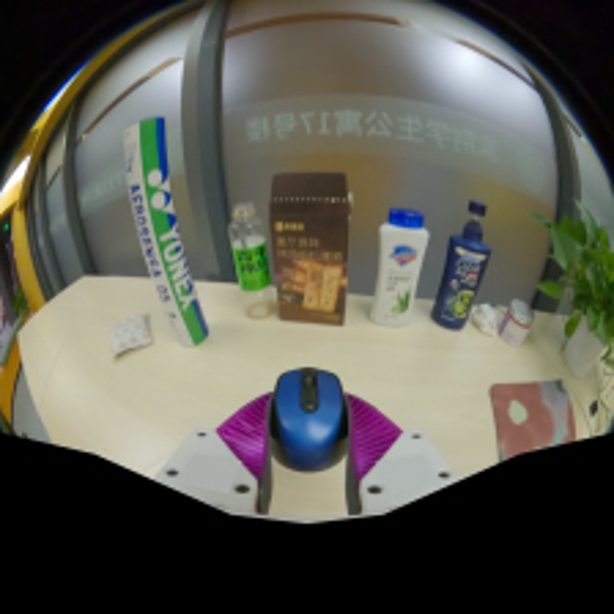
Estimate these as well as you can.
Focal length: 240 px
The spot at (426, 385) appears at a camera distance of 12 inches.
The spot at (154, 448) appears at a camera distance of 9 inches.
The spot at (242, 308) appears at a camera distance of 19 inches.
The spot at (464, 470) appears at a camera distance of 7 inches.
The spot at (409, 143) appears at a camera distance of 15 inches.
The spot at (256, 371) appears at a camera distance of 14 inches.
